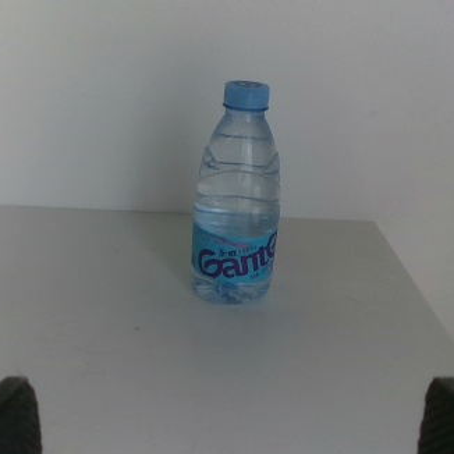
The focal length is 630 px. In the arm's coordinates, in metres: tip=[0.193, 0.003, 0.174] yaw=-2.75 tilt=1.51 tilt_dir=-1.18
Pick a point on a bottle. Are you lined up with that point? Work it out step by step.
Bottle: at (238, 181)
Going straight down, the gripper lands: below the picture
Error right in the picture ≈ 0.025 m
Error up in the picture ≈ 0.355 m
Picture right, in the arm's axes = (cos(yaw), sin(yaw)) = (cos(-2.75), sin(-2.75)) = (-0.924, -0.382)
Picture up, in the arm's axes = (-sin(yaw), cos(yaw)) = (0.382, -0.924)
Move = error right × picture right + error up × picture up = 0.025 × (-0.924, -0.382) + 0.355 × (0.382, -0.924) = (0.113, -0.338) m
New position = tip + move = (0.193, 0.003) + (0.113, -0.338) = (0.306, -0.335) m
Length of the move = √(0.113² + (-0.338)²) = 0.356 m
Lined up (within 0.02 m)? 0.356 ≥ 0.02, so no
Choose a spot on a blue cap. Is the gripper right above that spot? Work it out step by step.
Blue cap: at (245, 92)
Going straight down, the gripper lands: below the picture
Error right in the picture ≈ 0.025 m
Error up in the picture ≈ 0.370 m
Picture right, in the arm's axes = (cos(yaw), sin(yaw)) = (cos(-2.75), sin(-2.75)) = (-0.924, -0.382)
Picture up, in the arm's axes = (-sin(yaw), cos(yaw)) = (0.382, -0.924)
Move = error right × picture right + error up × picture up = 0.025 × (-0.924, -0.382) + 0.370 × (0.382, -0.924) = (0.118, -0.351) m
New position = tip + move = (0.193, 0.003) + (0.118, -0.351) = (0.311, -0.348) m
Length of the move = √(0.118² + (-0.351)²) = 0.370 m
Lined up (within 0.02 m)? 0.370 ≥ 0.02, so no
